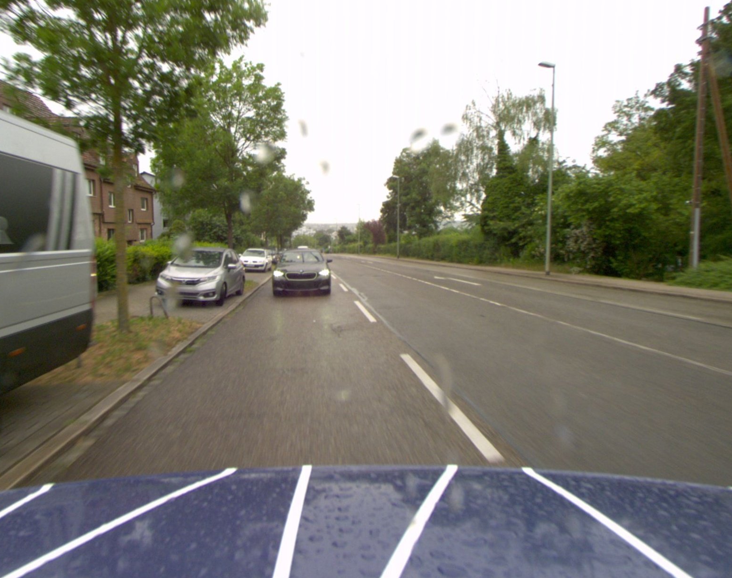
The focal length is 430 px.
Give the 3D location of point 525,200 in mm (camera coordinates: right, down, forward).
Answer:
(10677, -6190, 30969)

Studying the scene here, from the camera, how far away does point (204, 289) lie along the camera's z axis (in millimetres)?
10228

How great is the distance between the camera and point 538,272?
26.1 meters

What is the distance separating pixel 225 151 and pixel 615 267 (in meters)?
18.8

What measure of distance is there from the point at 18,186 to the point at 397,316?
8169mm

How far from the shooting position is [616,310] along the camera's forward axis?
470 inches

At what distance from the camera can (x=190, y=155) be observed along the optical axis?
536 inches

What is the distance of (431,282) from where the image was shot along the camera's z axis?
63.1ft

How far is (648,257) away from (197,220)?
96.9 feet

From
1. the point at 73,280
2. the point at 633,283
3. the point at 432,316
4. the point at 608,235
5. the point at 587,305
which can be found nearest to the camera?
the point at 73,280

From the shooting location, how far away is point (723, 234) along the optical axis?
97.5ft

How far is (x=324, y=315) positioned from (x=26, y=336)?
749 centimetres

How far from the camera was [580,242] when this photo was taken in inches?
926

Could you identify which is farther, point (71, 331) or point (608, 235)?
point (608, 235)

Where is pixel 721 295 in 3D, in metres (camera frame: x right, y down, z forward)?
(10.78, 0.10, 15.02)

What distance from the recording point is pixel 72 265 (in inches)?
148

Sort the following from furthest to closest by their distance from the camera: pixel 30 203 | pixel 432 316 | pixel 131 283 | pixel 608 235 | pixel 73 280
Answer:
pixel 608 235 → pixel 131 283 → pixel 432 316 → pixel 73 280 → pixel 30 203

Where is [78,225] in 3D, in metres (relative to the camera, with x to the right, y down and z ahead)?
(-2.90, -0.63, 3.92)

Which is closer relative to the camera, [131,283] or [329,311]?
[329,311]

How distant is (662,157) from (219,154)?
26.7 metres

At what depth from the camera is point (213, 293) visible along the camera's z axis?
10.3m

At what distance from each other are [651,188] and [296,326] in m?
17.7

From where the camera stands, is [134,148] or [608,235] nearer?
[134,148]
